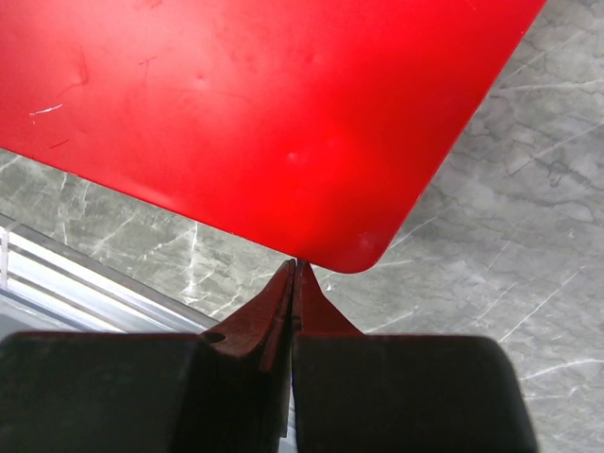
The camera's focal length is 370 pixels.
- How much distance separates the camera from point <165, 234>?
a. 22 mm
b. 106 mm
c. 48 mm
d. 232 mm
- d.
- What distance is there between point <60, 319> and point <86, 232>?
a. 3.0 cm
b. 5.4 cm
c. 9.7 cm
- c.
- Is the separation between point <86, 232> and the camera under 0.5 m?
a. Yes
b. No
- a.
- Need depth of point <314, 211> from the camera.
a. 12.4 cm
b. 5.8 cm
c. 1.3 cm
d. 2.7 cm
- a.
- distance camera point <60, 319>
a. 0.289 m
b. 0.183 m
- a.
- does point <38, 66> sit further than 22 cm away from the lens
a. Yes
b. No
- b.
